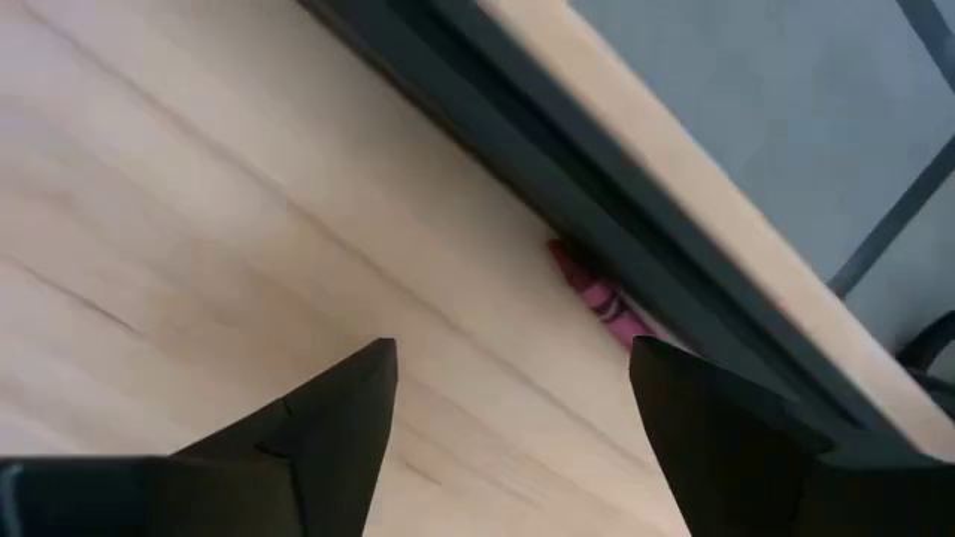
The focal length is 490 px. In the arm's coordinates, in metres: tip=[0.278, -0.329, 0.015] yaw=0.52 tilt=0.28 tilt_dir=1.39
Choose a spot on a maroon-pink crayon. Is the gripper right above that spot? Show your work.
Maroon-pink crayon: at (594, 290)
Where the gripper would land: (502, 333)
Gap right in the picture ≈ 0.023 m
Gap up in the picture ≈ 0.012 m
Picture right, in the arm's axes = (cos(yaw), sin(yaw)) = (cos(0.52), sin(0.52)) = (0.868, 0.497)
Picture up, in the arm's axes = (-sin(yaw), cos(yaw)) = (-0.497, 0.868)
Move = gap right × picture right + gap up × picture up = 0.023 × (0.868, 0.497) + 0.012 × (-0.497, 0.868) = (0.014, 0.022) m
Goal = tip + move = (0.278, -0.329) + (0.014, 0.022) = (0.292, -0.307) m
Distance to move = √(0.014² + 0.022²) = 0.026 m
Lined up (within 0.02 m)? 0.026 ≥ 0.02, so no
